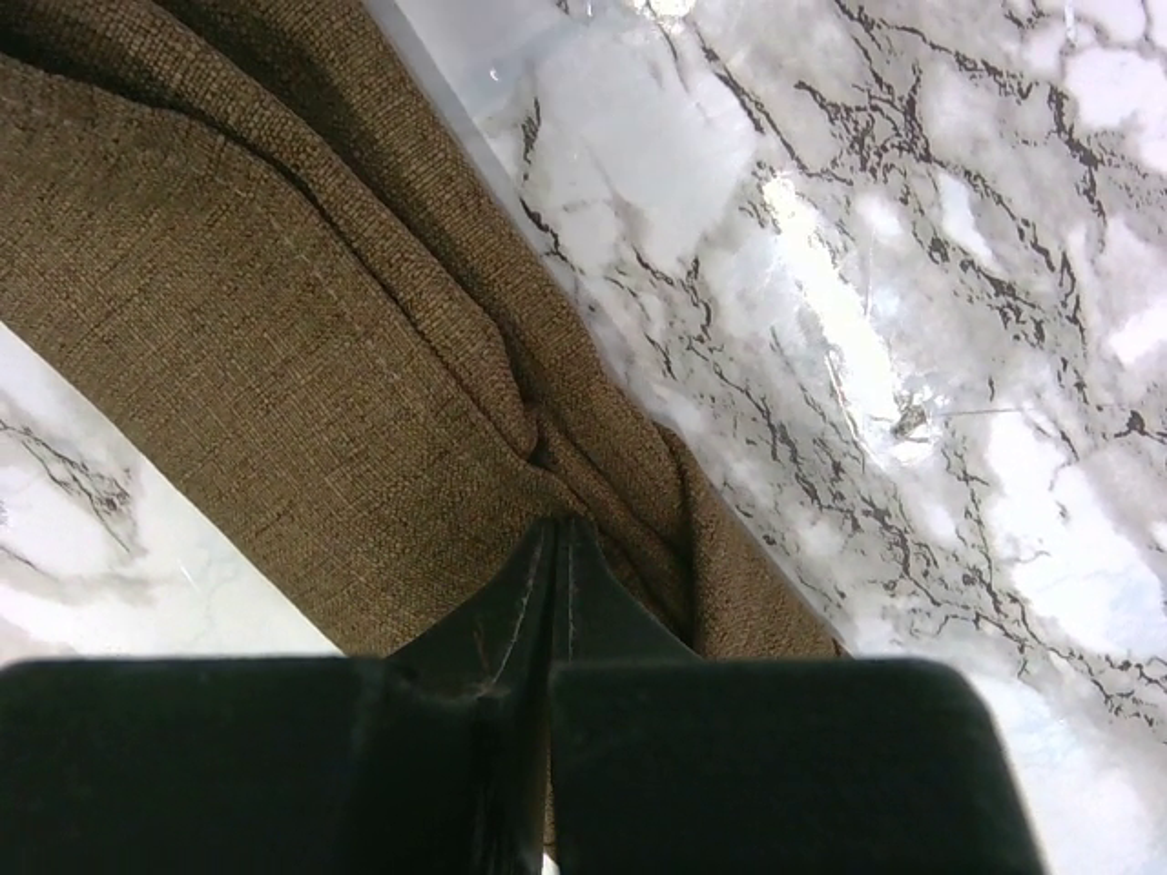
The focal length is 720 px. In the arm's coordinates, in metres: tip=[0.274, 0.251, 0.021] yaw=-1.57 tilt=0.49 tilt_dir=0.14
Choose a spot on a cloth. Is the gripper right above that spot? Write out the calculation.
Cloth: pixel (258, 254)
Where the gripper would land: (563, 513)
Gap right in the image ≈ -0.049 m
Gap up in the image ≈ 0.059 m
Image right, in the arm's axes = (cos(yaw), sin(yaw)) = (cos(-1.57), sin(-1.57)) = (0.001, -1.000)
Image up, in the arm's axes = (-sin(yaw), cos(yaw)) = (1.000, 0.001)
Move = gap right * image right + gap up * image up = -0.049 * (0.001, -1.000) + 0.059 * (1.000, 0.001) = (0.059, 0.049) m
New position = tip + move = (0.274, 0.251) + (0.059, 0.049) = (0.333, 0.300) m
Length of the move = sqrt(0.059^2 + 0.049^2) = 0.077 m
Lined up (within 0.02 m)? 0.077 >= 0.02, so no
